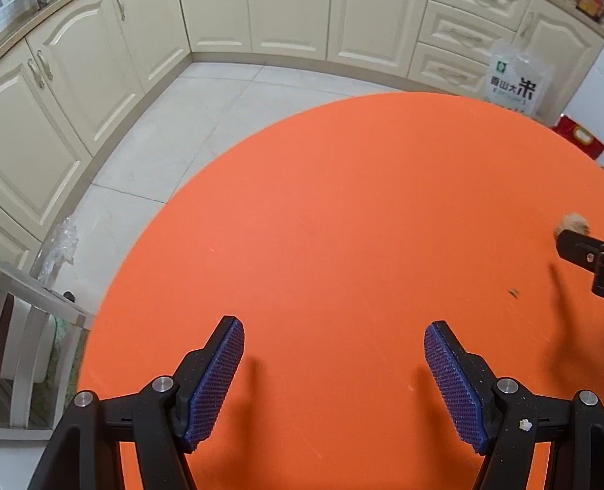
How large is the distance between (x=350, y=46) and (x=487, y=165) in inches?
51.17

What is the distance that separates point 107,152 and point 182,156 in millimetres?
403

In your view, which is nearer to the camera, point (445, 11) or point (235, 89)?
point (445, 11)

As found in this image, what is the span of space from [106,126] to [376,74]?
129.4cm

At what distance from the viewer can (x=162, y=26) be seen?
1.118m

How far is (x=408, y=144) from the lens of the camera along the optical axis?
27.0 cm

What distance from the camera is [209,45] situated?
4.631 feet

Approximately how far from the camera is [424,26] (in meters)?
0.998

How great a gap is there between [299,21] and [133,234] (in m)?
1.189

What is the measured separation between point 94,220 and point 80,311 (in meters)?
0.386

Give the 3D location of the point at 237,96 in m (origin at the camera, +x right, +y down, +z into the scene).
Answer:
(-0.316, -0.694, 1.314)

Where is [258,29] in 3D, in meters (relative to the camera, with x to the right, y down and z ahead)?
(-0.246, -1.084, 1.268)

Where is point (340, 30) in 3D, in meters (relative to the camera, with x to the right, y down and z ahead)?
(0.152, -0.996, 1.168)

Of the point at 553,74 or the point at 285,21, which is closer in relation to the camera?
the point at 553,74

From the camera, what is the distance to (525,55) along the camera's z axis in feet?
2.786

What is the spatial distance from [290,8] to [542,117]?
4.403ft

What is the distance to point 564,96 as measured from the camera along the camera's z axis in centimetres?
91.6

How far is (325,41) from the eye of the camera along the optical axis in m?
1.248

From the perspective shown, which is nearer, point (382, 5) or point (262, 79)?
point (382, 5)

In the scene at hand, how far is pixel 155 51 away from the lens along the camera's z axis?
1.165 meters

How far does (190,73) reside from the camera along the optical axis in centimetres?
143.1
